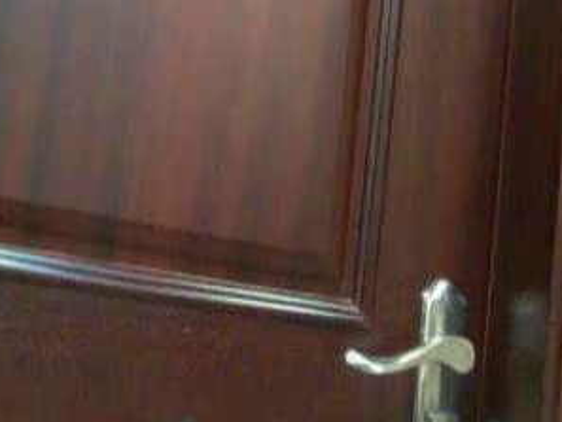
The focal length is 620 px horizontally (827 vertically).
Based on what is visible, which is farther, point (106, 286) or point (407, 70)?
point (407, 70)

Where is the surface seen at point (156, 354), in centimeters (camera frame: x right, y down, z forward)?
(-10.0, 8.7, 50.1)

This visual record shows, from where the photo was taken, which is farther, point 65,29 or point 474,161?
point 474,161

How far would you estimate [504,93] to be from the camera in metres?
0.565

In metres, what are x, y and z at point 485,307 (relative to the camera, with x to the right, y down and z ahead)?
(0.186, 0.066, 0.548)

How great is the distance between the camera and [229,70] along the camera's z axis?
0.526 meters

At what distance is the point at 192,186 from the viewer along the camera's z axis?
51.5cm

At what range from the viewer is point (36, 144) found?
49.5cm

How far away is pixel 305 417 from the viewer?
0.519 meters

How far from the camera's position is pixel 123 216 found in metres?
0.504

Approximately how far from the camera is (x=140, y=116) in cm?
51.1

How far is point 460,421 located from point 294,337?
160 mm

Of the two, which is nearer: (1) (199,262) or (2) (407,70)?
(1) (199,262)

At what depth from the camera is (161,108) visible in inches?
20.23

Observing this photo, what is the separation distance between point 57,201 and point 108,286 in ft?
0.210

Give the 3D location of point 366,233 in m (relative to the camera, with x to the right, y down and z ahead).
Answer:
(0.076, 0.015, 0.539)

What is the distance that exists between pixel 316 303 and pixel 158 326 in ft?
0.436

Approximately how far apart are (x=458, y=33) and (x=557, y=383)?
0.822ft

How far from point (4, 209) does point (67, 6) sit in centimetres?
13.0

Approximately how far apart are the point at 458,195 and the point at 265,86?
0.623 ft

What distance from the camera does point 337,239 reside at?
1.753ft
